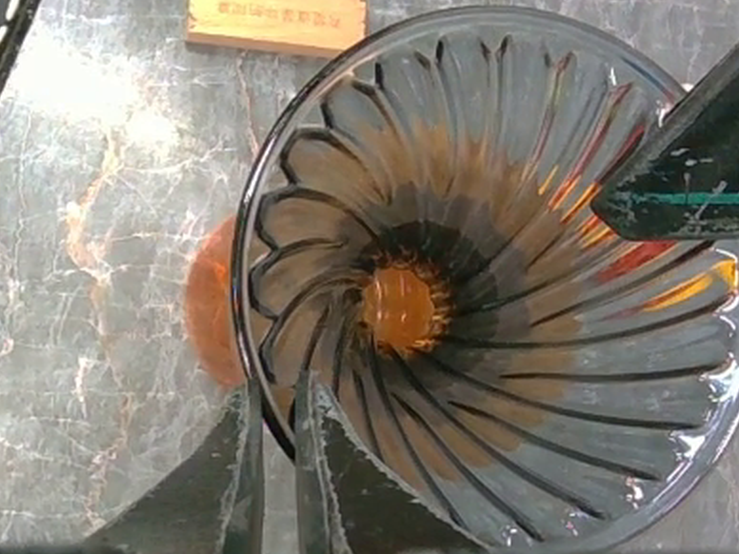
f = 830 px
Distance of the spot at <383, 160> from the lens?
=> 194 mm
Which of the spot at <637, 438> and the spot at <439, 343> is at the greater distance from the camera?
=> The spot at <439, 343>
From where this photo was taken, how far away is the spot at <732, 27>?
=> 437 mm
From the camera's point of view, is the spot at <239, 128> more than 210 mm away?
=> Yes
Find the depth of the spot at <164, 423>.
=> 333 mm
Q: distance between the spot at <79, 23> and the spot at <439, 343>?
=> 208 mm
What's the straight distance from the spot at <164, 423> over to the spot at <637, 438>?
=> 204 mm
How far is it from the spot at <239, 128> over to the spot at <732, 27>?
=> 261 mm
